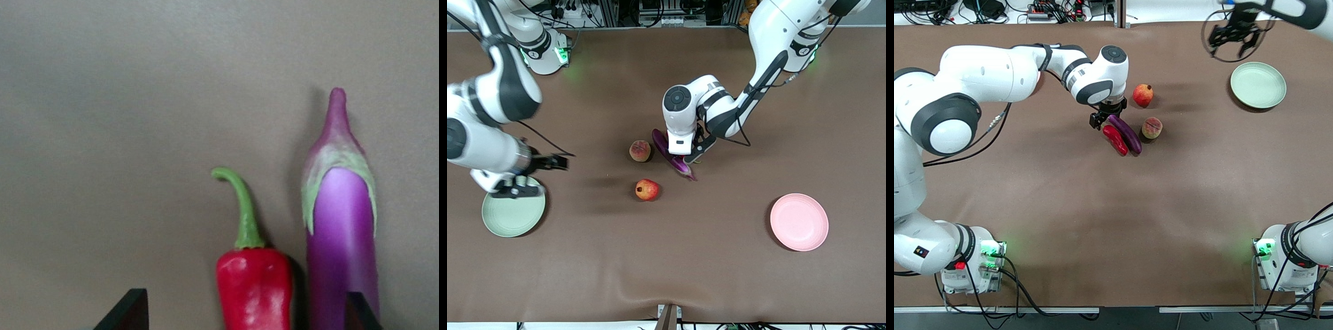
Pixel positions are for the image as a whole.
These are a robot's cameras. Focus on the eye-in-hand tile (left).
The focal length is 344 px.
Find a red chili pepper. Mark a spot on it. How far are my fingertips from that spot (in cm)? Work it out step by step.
Where the fingertips would meet: at (246, 311), depth ~ 16.4 cm
Red chili pepper: at (254, 325), depth ~ 17.1 cm
Forward = object depth - fingertip depth = 17.1 - 16.4 = 0.7 cm
Right of the fingertips ~ 0.3 cm
Down from the fingertips ~ 0.9 cm
Straight-line distance = sqrt(forward**2 + right**2 + down**2) = sqrt(0.7**2 + 0.3**2 + 0.9**2) = 1.2 cm
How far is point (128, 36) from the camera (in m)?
0.197
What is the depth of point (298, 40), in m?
0.187
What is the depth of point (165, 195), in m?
0.205
